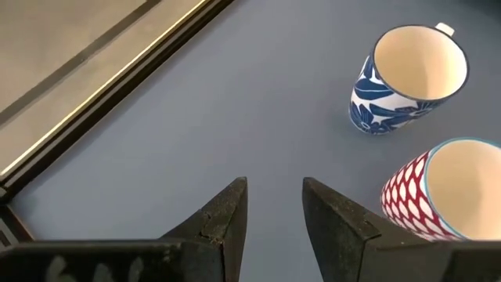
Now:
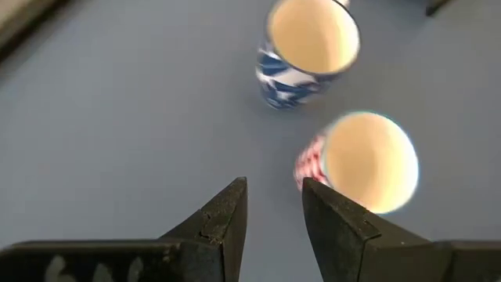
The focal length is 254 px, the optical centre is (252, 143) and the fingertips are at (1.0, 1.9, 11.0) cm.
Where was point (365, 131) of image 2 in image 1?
[471, 158]
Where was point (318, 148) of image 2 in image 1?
[418, 170]
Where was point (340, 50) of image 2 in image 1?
[446, 78]
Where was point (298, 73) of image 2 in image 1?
[400, 97]
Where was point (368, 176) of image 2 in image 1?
[474, 205]
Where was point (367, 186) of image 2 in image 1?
[472, 214]
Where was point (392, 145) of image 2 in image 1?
out of view
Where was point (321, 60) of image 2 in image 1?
[421, 87]
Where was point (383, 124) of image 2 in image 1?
[494, 153]
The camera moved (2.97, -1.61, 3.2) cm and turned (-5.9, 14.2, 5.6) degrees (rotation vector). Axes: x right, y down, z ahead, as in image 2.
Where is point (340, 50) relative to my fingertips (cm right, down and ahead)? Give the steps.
In image 1: (446, 78)
Lens distortion: small
Corrected for the turn = (446, 78) rotated by (5.9, -14.2, -5.6) degrees = (358, 46)
Parallax in x = 358 - 340 = 18 px
Pixels from centre = 358 - 252 = 106 px
Depth = (focal length · move right - pixels from centre · move ahead) / parallax = (254 · 2.97 - 106 · 3.2) / 18 = (754.38 - 339.2) / 18 = 415.18 / 18 = 23.1 cm
Right of the camera = (x - centre x) · depth / focal length = (340 - 252) · 23.1 / 254 = 8.0 cm
Down from the camera = (y - centre y) · depth / focal length = (50 - 143) · 23.1 / 254 = -8.5 cm
Offset = (right, down, depth) - fingertips = (8.0, -8.5, 23.1) - (1.0, 1.9, 11.0) = (7.0, -10.4, 12.1) cm
Is that point where the fingertips would close? no
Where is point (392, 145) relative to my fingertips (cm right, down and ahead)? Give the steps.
In image 1: out of view, so can't triangulate
Estimated depth ≈ 21.9 cm
Right of the camera = (x - centre x) · depth / focal length = (392 - 252) · 21.9 / 254 = 12.1 cm
Down from the camera = (y - centre y) · depth / focal length = (145 - 143) · 21.9 / 254 = 0.2 cm
Offset = (right, down, depth) - fingertips = (12.1, 0.2, 21.9) - (1.0, 1.9, 11.0) = (11.1, -1.7, 10.9) cm
Is that point where the fingertips would close? no
